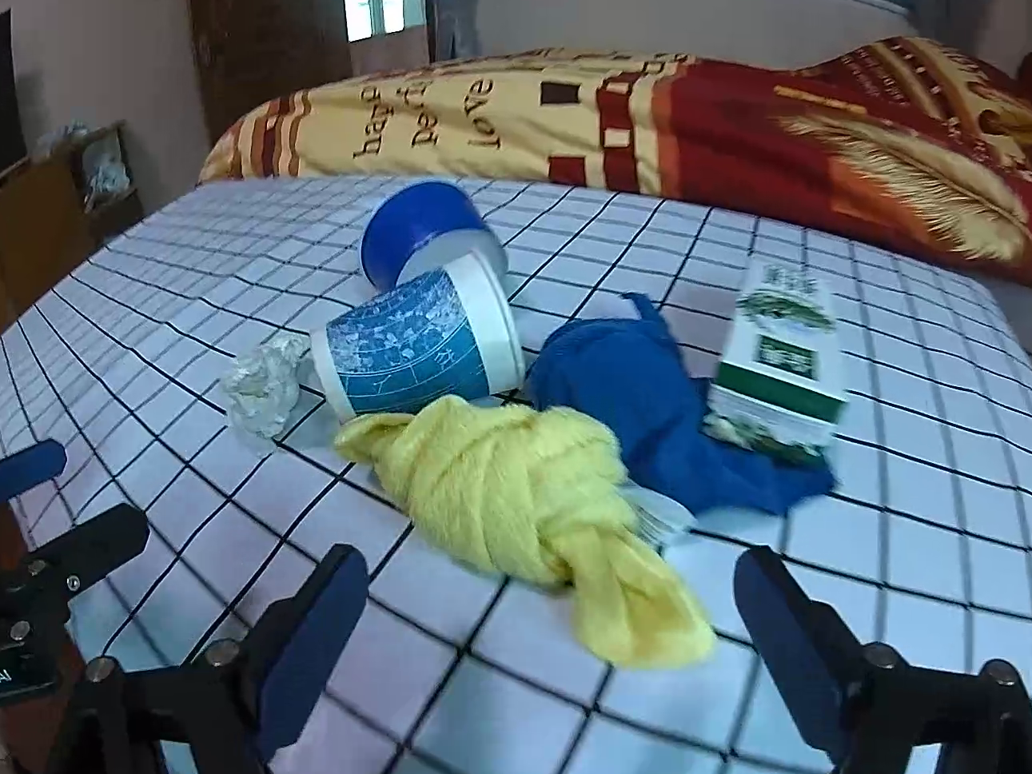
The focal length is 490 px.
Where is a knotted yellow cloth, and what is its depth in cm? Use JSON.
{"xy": [514, 489], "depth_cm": 14.0}
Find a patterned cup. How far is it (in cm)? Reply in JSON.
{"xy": [439, 334], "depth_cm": 19.3}
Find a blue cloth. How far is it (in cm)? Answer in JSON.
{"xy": [616, 370], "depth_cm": 18.5}
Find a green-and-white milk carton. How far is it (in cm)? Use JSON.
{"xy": [776, 395], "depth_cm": 16.8}
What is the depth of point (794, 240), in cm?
36.6
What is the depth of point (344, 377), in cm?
18.9
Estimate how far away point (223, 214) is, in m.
0.51
